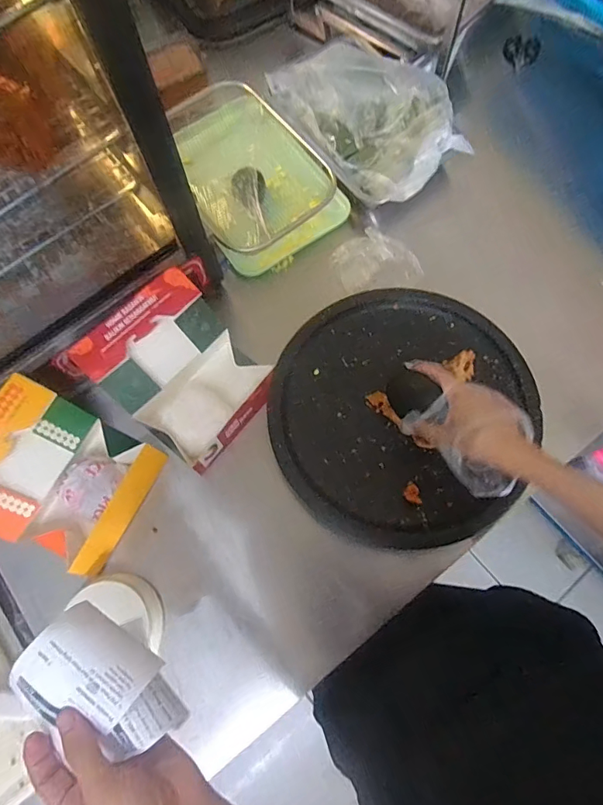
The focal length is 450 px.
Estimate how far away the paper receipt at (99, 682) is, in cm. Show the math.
Edge pixels: (41, 631), (149, 749)
Actual size ~ 11.3 cm
Size in the image = sqrt((149 - 41)**2 + (749 - 631)**2) = 160 px
Depth = focal length * actual size / size in the image = 450 * 11.3 / 160 = 31.8 cm
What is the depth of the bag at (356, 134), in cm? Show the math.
Edge pixels: (291, 61), (413, 196)
Actual size ~ 29.2 cm
Size in the image = sqrt((413 - 291)**2 + (196 - 61)**2) = 182 px
Depth = focal length * actual size / size in the image = 450 * 29.2 / 182 = 72.2 cm
